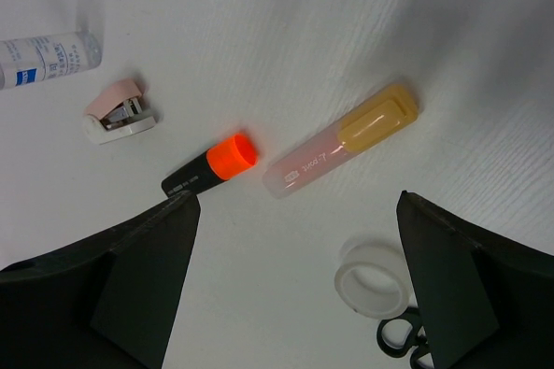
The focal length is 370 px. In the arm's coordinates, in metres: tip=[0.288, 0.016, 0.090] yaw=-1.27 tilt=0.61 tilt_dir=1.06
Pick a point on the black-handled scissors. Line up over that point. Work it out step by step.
Black-handled scissors: at (406, 343)
Where the gripper would land: (355, 135)
Gap right in the image ≈ 0.044 m
Gap up in the image ≈ -0.161 m
Image right, in the arm's axes = (cos(yaw), sin(yaw)) = (cos(-1.27), sin(-1.27)) = (0.296, -0.955)
Image up, in the arm's axes = (-sin(yaw), cos(yaw)) = (0.955, 0.296)
Move = gap right * image right + gap up * image up = 0.044 * (0.296, -0.955) + (-0.161) * (0.955, 0.296) = (-0.141, -0.090) m
Goal = tip + move = (0.288, 0.016) + (-0.141, -0.090) = (0.147, -0.074) m
Length of the move = sqrt((-0.141)^2 + (-0.090)^2) = 0.167 m
Lined up before moving (within 0.02 m)? 0.167 >= 0.02, so no
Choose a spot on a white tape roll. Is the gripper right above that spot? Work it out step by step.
White tape roll: at (373, 277)
Where the gripper would land: (355, 135)
Gap right in the image ≈ 0.014 m
Gap up in the image ≈ -0.112 m
Image right, in the arm's axes = (cos(yaw), sin(yaw)) = (cos(-1.27), sin(-1.27)) = (0.296, -0.955)
Image up, in the arm's axes = (-sin(yaw), cos(yaw)) = (0.955, 0.296)
Move = gap right * image right + gap up * image up = 0.014 * (0.296, -0.955) + (-0.112) * (0.955, 0.296) = (-0.103, -0.047) m
Goal = tip + move = (0.288, 0.016) + (-0.103, -0.047) = (0.185, -0.031) m
Length of the move = sqrt((-0.103)^2 + (-0.047)^2) = 0.113 m
Lined up (within 0.02 m)? 0.113 >= 0.02, so no
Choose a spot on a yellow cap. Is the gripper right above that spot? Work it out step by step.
Yellow cap: at (376, 120)
Where the gripper would land: (355, 135)
Gap right in the image ≈ 0.011 m
Gap up in the image ≈ 0.010 m
Image right, in the arm's axes = (cos(yaw), sin(yaw)) = (cos(-1.27), sin(-1.27)) = (0.296, -0.955)
Image up, in the arm's axes = (-sin(yaw), cos(yaw)) = (0.955, 0.296)
Move = gap right * image right + gap up * image up = 0.011 * (0.296, -0.955) + 0.010 * (0.955, 0.296) = (0.013, -0.008) m
Goal = tip + move = (0.288, 0.016) + (0.013, -0.008) = (0.301, 0.008) m
Length of the move = sqrt(0.013^2 + (-0.008)^2) = 0.015 m
Lined up (within 0.02 m)? 0.015 < 0.02, so yes
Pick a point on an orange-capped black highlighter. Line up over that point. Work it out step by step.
Orange-capped black highlighter: at (207, 166)
Where the gripper would land: (355, 135)
Gap right in the image ≈ -0.112 m
Gap up in the image ≈ -0.043 m
Image right, in the arm's axes = (cos(yaw), sin(yaw)) = (cos(-1.27), sin(-1.27)) = (0.296, -0.955)
Image up, in the arm's axes = (-sin(yaw), cos(yaw)) = (0.955, 0.296)
Move = gap right * image right + gap up * image up = -0.112 * (0.296, -0.955) + (-0.043) * (0.955, 0.296) = (-0.074, 0.094) m
Goal = tip + move = (0.288, 0.016) + (-0.074, 0.094) = (0.214, 0.110) m
Length of the move = sqrt((-0.074)^2 + 0.094^2) = 0.120 m
Lined up before moving (within 0.02 m)? 0.120 >= 0.02, so no
